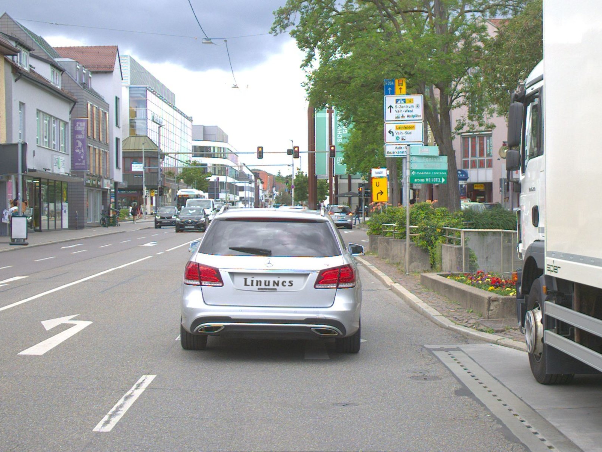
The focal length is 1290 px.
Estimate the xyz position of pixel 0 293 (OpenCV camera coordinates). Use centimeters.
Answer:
(-502, 113, 2160)

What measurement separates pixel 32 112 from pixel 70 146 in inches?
465

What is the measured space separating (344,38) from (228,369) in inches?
1821

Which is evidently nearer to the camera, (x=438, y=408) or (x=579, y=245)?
(x=579, y=245)

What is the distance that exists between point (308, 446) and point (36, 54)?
201 feet

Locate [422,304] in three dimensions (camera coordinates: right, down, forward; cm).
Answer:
(188, 120, 1986)

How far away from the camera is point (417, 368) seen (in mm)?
12407

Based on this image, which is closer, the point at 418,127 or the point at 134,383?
the point at 134,383

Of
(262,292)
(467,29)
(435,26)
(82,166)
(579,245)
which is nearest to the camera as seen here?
(579,245)

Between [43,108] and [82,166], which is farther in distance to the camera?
[82,166]

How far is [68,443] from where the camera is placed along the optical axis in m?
8.10

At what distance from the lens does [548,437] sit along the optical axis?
28.4 feet

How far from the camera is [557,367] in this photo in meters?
10.6

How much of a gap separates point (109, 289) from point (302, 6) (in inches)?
1351

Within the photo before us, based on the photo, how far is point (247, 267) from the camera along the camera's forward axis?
11953mm

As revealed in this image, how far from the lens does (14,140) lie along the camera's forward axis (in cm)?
6067

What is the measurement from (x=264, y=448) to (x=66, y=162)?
202ft

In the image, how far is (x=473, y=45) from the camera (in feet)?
177

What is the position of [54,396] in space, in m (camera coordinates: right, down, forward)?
(-1.92, 1.32, 10.03)

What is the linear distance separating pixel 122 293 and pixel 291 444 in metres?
14.1

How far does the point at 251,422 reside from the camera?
8884 mm

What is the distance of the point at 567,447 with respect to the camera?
27.0 feet

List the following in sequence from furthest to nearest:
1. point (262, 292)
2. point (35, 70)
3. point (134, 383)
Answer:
point (35, 70)
point (262, 292)
point (134, 383)
